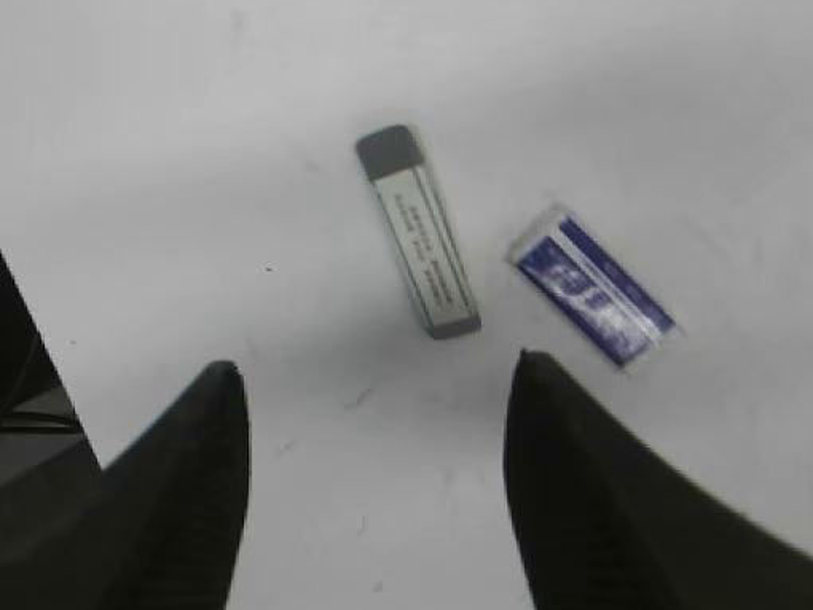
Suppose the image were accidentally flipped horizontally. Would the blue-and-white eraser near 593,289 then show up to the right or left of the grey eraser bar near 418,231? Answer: left
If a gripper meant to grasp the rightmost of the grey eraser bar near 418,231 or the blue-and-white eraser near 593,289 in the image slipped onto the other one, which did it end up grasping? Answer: the grey eraser bar
